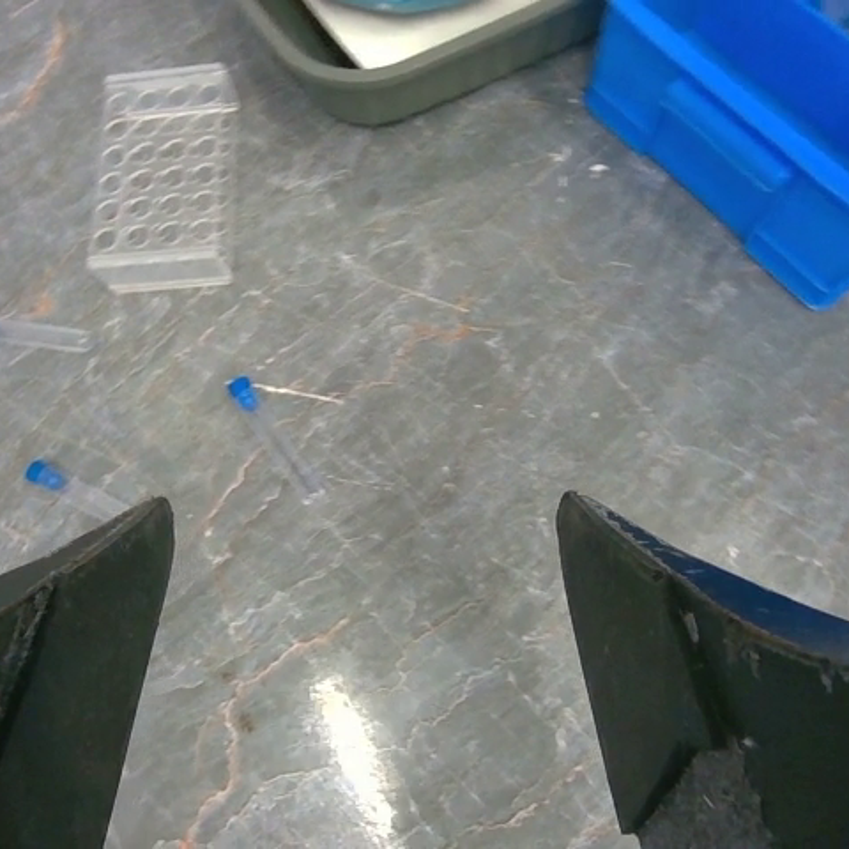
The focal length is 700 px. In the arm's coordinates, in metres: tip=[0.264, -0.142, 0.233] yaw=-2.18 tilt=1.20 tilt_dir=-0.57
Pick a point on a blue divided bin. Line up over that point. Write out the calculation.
Blue divided bin: at (784, 149)
Where the gripper would land: (416, 598)
Gap right in the image ≈ 0.179 m
Gap up in the image ≈ 0.191 m
Image right, in the arm's axes = (cos(yaw), sin(yaw)) = (cos(-2.18), sin(-2.18)) = (-0.572, -0.820)
Image up, in the arm's axes = (-sin(yaw), cos(yaw)) = (0.820, -0.572)
Move = gap right * image right + gap up * image up = 0.179 * (-0.572, -0.820) + 0.191 * (0.820, -0.572) = (0.054, -0.256) m
New position = tip + move = (0.264, -0.142) + (0.054, -0.256) = (0.318, -0.398) m
Distance to move = sqrt(0.054^2 + (-0.256)^2) = 0.262 m
Already lined up (within 0.02 m)? 0.262 >= 0.02, so no
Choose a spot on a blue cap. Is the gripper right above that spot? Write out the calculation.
Blue cap: at (41, 473)
Where the gripper would land: (416, 598)
Gap right in the image ≈ -0.207 m
Gap up in the image ≈ 0.069 m
Image right, in the arm's axes = (cos(yaw), sin(yaw)) = (cos(-2.18), sin(-2.18)) = (-0.572, -0.820)
Image up, in the arm's axes = (-sin(yaw), cos(yaw)) = (0.820, -0.572)
Move = gap right * image right + gap up * image up = -0.207 * (-0.572, -0.820) + 0.069 * (0.820, -0.572) = (0.175, 0.130) m
New position = tip + move = (0.264, -0.142) + (0.175, 0.130) = (0.439, -0.012) m
Distance to move = sqrt(0.175^2 + 0.130^2) = 0.218 m
Lined up (within 0.02 m)? 0.218 >= 0.02, so no
